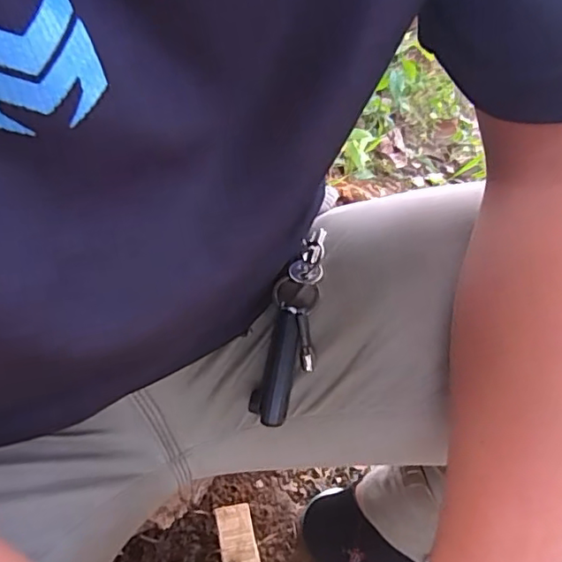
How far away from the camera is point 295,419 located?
1.135 feet

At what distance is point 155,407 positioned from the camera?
33.5 centimetres

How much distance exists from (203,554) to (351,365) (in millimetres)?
345

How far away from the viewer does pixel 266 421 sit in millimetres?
320

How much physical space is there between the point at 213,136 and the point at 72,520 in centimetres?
23.6

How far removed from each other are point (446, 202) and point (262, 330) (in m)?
0.137

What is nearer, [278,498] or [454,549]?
[454,549]

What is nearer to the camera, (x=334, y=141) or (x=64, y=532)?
(x=334, y=141)

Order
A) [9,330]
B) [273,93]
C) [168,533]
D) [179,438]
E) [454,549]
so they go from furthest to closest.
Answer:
[168,533]
[179,438]
[454,549]
[273,93]
[9,330]

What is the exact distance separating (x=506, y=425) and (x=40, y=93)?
0.705 feet

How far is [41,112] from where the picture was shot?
0.150m

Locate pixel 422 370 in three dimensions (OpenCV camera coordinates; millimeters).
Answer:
(80, 51, 314)

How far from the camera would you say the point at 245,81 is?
19.1cm

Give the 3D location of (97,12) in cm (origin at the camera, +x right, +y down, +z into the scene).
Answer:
(-5.1, -7.5, 15.5)

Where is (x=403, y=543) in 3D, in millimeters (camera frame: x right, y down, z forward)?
(101, 218, 457)

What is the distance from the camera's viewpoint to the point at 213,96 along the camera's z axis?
0.620ft

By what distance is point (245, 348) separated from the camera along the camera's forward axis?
0.345m

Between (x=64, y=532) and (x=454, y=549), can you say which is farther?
(x=64, y=532)

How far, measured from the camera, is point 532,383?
0.765ft

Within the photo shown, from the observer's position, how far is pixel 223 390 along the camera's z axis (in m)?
0.348

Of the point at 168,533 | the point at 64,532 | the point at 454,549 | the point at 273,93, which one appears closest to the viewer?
the point at 273,93

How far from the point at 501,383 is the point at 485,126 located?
0.395 ft

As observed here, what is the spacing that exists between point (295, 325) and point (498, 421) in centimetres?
12.4
